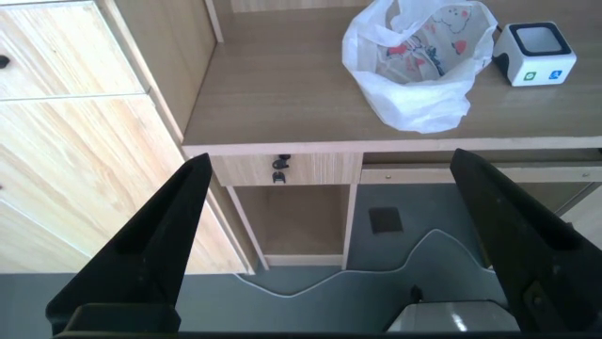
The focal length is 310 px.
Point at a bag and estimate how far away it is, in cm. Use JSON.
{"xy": [419, 42], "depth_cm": 65.3}
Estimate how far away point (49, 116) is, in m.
0.480
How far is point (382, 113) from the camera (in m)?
0.521
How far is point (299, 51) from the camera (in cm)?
68.7
